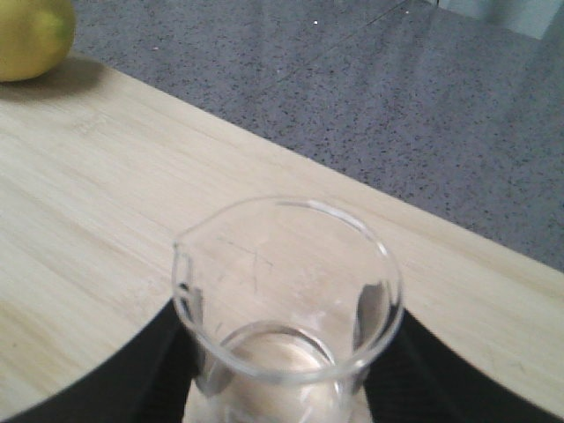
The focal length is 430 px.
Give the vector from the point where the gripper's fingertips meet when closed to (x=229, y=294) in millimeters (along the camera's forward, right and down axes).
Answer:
(11, -17, -4)

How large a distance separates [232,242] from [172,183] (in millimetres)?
89

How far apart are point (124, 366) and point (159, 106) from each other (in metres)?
0.184

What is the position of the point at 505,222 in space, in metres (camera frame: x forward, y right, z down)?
(0.226, 0.115, 0.011)

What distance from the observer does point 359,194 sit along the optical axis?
0.202 meters

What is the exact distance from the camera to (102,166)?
7.87 inches

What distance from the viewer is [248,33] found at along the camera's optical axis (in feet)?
1.177

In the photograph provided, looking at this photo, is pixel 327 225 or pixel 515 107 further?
pixel 515 107

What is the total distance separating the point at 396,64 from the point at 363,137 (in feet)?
0.364

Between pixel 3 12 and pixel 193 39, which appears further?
pixel 193 39

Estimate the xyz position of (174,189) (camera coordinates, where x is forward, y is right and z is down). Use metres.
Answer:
(0.194, -0.050, -0.006)

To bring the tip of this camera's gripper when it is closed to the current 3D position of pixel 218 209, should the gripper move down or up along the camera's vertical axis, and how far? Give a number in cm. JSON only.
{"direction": "up", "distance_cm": 2.9}

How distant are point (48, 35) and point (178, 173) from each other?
0.095 meters

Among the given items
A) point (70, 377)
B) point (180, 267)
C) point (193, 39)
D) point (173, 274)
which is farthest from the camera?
point (193, 39)

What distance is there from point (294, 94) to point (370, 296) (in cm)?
21.4

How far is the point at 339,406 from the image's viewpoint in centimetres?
12.8

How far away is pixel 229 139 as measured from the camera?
22.3 cm

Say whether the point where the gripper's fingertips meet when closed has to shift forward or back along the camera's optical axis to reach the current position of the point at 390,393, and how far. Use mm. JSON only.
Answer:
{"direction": "back", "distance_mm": 25}

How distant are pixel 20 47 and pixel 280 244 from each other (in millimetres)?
175

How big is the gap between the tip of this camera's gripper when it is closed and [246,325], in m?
0.028

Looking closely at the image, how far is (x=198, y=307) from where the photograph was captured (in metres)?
0.107

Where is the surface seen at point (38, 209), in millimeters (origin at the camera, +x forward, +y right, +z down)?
(179, -101, 3)

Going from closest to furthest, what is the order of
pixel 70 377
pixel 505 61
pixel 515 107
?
pixel 70 377, pixel 515 107, pixel 505 61

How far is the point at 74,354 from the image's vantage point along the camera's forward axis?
0.137m

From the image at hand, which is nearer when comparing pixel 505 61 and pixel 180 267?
pixel 180 267

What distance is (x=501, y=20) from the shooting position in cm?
43.6

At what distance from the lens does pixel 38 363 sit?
13.4 centimetres
